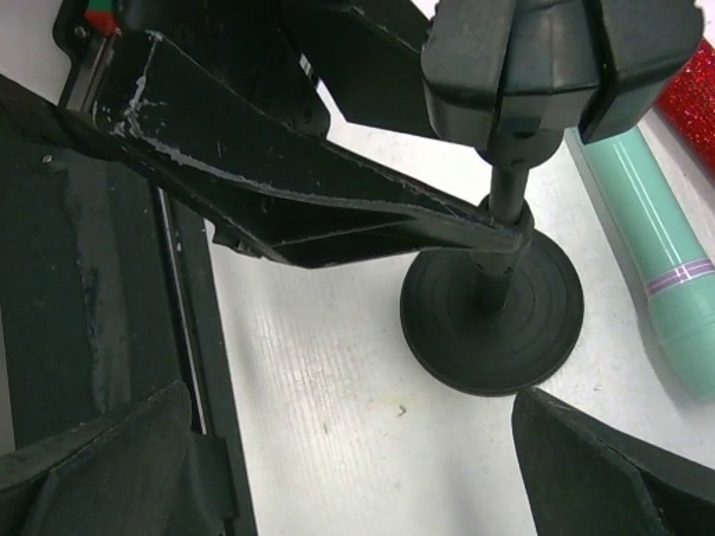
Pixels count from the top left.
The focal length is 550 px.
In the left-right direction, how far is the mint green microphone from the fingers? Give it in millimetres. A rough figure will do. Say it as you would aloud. One hundred eighty-seven millimetres right.
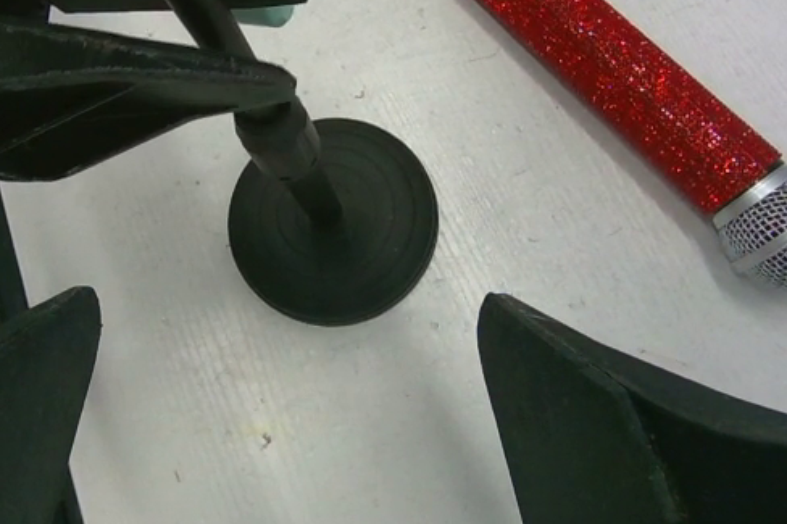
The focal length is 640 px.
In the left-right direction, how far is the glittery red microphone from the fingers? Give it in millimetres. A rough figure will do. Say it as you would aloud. One hundred ninety-three millimetres right.
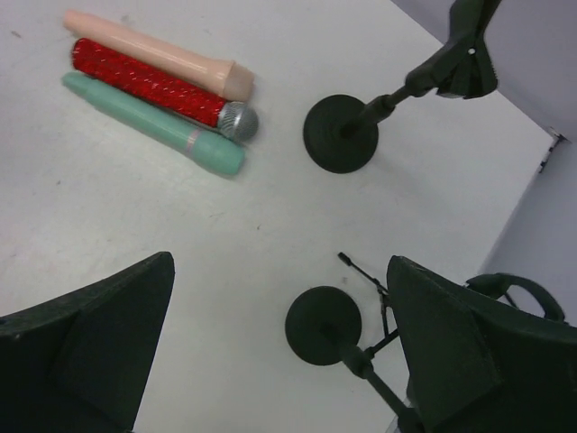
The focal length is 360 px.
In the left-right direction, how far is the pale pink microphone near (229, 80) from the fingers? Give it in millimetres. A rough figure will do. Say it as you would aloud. Sixty-seven millimetres left.
